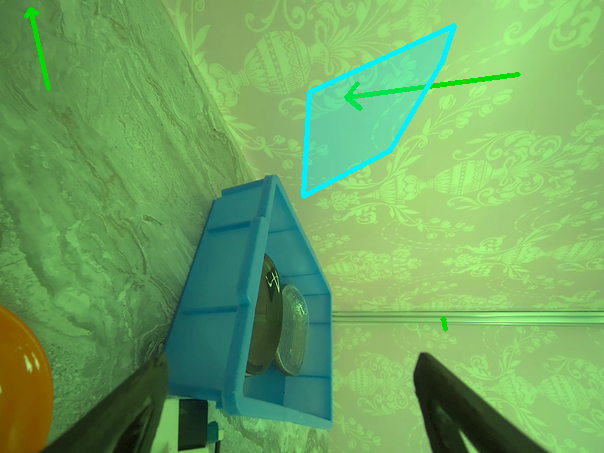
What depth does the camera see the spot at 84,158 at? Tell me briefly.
194 millimetres from the camera.
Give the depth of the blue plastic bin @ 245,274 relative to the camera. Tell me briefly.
237 millimetres, roughly.
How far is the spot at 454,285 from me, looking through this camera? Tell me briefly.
Depth: 799 millimetres.
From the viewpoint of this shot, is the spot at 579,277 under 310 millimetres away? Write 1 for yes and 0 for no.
0
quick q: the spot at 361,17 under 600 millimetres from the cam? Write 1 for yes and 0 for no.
1
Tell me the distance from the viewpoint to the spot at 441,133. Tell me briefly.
Depth: 437 millimetres.
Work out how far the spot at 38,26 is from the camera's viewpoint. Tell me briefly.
Looks like 173 millimetres.
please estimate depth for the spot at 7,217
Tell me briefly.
Maybe 147 millimetres.
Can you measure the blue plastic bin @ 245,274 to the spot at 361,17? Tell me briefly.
Close to 333 millimetres.
